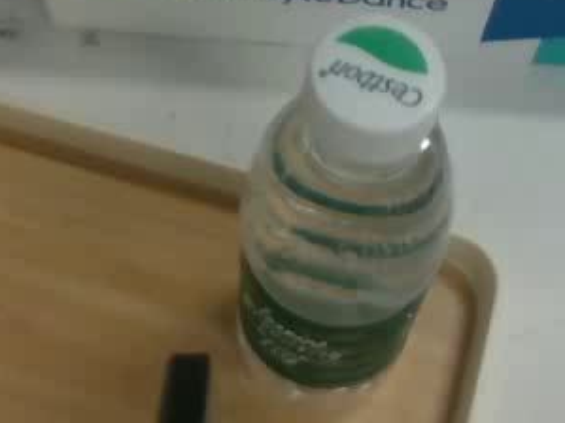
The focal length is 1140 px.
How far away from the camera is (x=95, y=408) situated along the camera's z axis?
415 mm

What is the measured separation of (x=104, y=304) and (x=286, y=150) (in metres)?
0.161

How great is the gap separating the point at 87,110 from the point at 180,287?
87 millimetres

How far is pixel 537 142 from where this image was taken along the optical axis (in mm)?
462

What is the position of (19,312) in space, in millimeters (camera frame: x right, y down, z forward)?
(-98, 38, 428)

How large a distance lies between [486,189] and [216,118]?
0.112 metres

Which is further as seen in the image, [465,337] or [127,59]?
[127,59]

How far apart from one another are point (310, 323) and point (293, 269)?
28 millimetres

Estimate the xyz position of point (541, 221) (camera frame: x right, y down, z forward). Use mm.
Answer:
(101, 4, 449)

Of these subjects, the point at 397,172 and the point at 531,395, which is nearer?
the point at 397,172

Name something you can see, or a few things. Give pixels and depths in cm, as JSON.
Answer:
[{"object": "bottle", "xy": [342, 231], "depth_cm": 30.2}]

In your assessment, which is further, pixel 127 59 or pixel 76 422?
pixel 127 59

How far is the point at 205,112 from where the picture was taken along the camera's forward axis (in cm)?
46.5

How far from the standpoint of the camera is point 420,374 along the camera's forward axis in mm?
424

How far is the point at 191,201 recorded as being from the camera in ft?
1.467

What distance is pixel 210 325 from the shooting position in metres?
0.428

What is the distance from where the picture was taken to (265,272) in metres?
0.326

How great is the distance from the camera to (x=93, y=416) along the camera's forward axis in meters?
0.414
